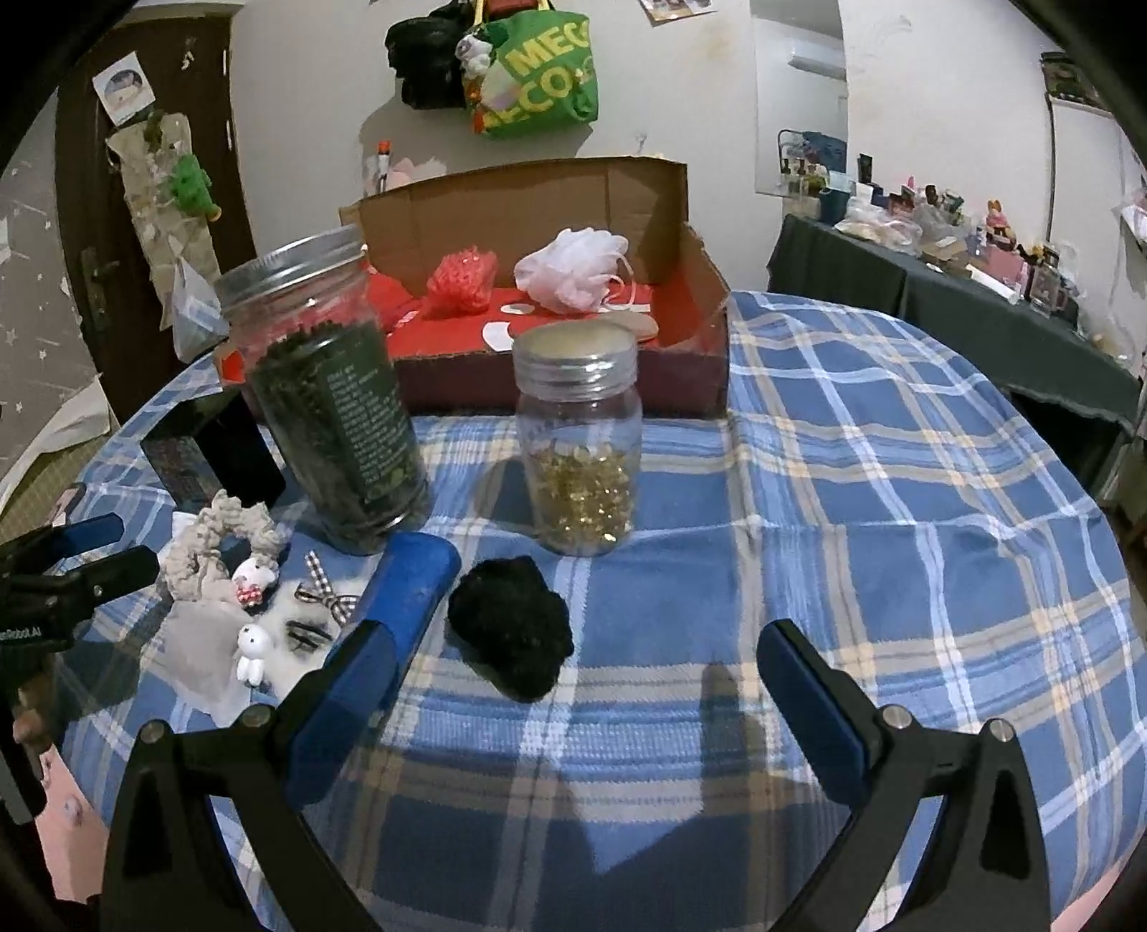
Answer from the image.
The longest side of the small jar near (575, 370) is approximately 8.5cm.
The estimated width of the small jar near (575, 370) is 4.1cm.
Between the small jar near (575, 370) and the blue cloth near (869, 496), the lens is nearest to the small jar.
